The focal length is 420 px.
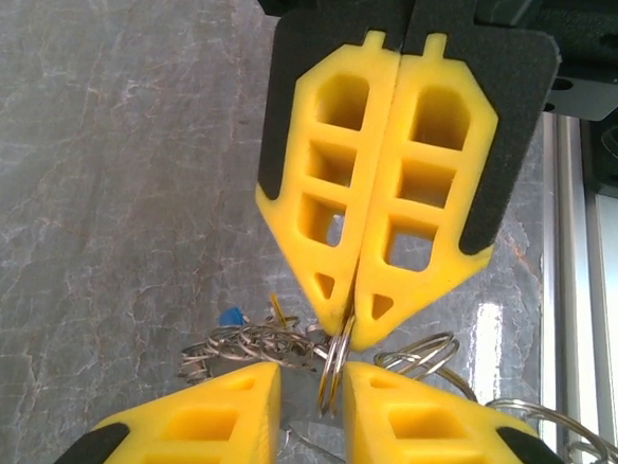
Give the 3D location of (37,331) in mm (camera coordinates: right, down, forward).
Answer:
(-158, 58, 240)

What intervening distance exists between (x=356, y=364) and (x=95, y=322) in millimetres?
209

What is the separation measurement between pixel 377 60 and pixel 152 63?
33.2 cm

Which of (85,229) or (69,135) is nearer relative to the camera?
(85,229)

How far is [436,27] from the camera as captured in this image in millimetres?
74

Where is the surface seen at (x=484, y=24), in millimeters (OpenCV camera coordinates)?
(31, -36, 72)

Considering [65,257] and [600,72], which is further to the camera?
[65,257]

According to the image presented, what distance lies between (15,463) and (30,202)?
16.1 centimetres

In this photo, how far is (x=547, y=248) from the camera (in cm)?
28.0

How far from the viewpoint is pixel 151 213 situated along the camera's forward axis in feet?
0.92

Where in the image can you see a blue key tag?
(231, 315)

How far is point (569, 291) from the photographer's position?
0.27 meters

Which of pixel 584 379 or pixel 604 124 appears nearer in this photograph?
pixel 584 379

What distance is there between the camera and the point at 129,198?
0.29 meters

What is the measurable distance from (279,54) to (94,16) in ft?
1.28

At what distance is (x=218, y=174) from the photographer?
30.0 centimetres

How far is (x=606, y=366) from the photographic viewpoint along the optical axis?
0.800ft

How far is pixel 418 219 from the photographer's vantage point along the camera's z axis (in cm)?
8.2
